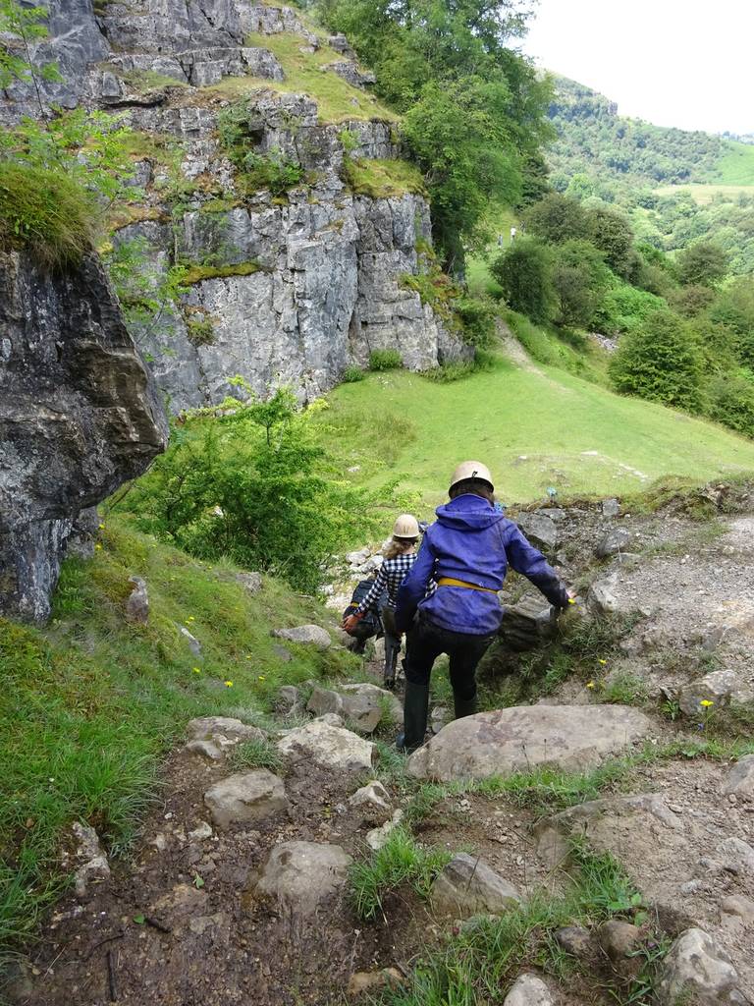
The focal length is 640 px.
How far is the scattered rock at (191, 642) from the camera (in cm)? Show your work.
Endpoints: (182, 626), (199, 655)
Actual size ≈ 28.2 cm
Apparent size = √((199 - 182)² + (655 - 626)²) = 34 px
Depth = focal length × actual size / apparent size = 640 × 28.2 / 34 = 530.8 cm
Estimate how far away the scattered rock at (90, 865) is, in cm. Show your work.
Endpoints: (79, 822), (82, 899)
Actual size ≈ 31.2 cm
Apparent size = √((82 - 79)² + (899 - 822)²) = 77 px
Depth = focal length × actual size / apparent size = 640 × 31.2 / 77 = 259.3 cm
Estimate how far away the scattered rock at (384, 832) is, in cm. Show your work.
Endpoints: (367, 845), (403, 815)
Actual size ≈ 22.4 cm
Apparent size = √((403 - 367)² + (845 - 815)²) = 47 px
Depth = focal length × actual size / apparent size = 640 × 22.4 / 47 = 305.0 cm
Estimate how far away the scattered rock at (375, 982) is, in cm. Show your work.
Endpoints: (347, 987), (402, 974)
Actual size ≈ 19.6 cm
Apparent size = √((402 - 347)² + (987 - 974)²) = 57 px
Depth = focal length × actual size / apparent size = 640 × 19.6 / 57 = 220.1 cm
